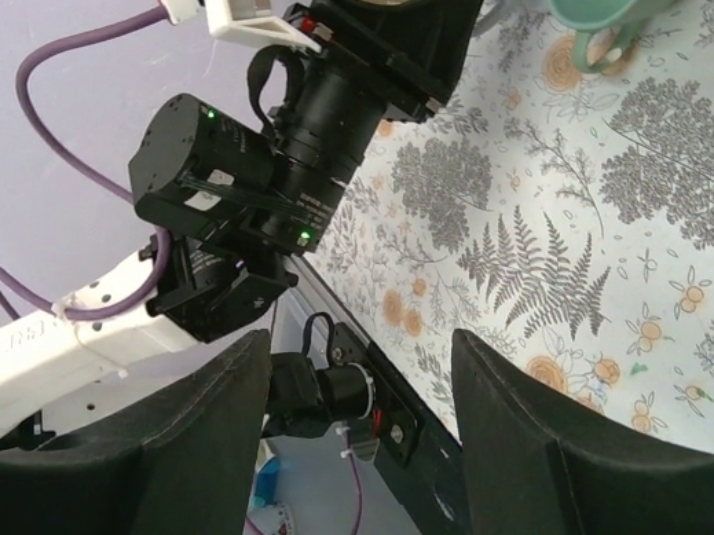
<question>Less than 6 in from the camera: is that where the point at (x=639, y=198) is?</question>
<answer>No</answer>
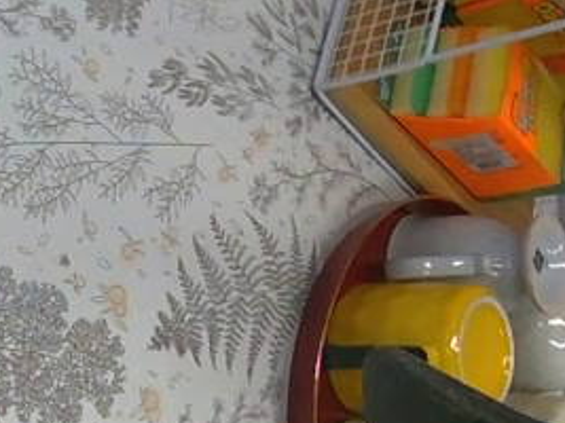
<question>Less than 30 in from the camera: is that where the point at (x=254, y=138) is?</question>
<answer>Yes</answer>
